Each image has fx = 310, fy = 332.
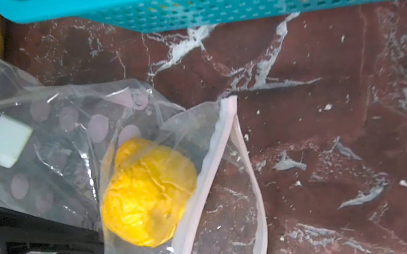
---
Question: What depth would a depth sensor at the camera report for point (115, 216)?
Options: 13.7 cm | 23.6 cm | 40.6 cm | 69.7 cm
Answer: 23.6 cm

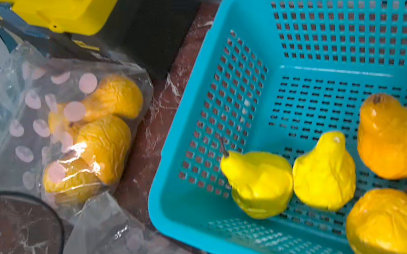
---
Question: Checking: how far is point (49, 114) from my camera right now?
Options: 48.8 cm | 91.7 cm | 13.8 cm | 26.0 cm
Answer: 48.8 cm

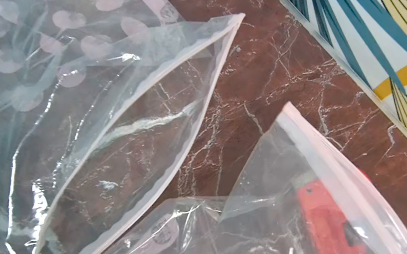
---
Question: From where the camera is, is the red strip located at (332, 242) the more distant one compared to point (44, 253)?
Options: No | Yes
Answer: No

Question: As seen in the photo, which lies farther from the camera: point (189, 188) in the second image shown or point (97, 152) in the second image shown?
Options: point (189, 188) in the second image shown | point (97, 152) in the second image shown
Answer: point (97, 152) in the second image shown

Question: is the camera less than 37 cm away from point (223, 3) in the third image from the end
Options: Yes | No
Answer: Yes

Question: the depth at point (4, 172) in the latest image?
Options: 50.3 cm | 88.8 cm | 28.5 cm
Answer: 28.5 cm

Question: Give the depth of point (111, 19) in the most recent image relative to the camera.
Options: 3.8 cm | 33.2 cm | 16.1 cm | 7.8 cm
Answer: 33.2 cm

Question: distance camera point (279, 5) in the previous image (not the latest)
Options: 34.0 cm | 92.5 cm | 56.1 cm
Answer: 34.0 cm

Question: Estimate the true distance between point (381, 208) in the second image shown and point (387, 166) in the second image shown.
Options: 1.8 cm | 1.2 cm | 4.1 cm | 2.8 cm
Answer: 4.1 cm

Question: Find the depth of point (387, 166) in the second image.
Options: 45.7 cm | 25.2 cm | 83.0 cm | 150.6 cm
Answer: 25.2 cm

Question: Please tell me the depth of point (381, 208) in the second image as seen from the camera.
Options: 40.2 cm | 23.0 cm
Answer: 23.0 cm

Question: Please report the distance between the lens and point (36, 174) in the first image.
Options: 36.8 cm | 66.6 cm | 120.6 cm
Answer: 36.8 cm

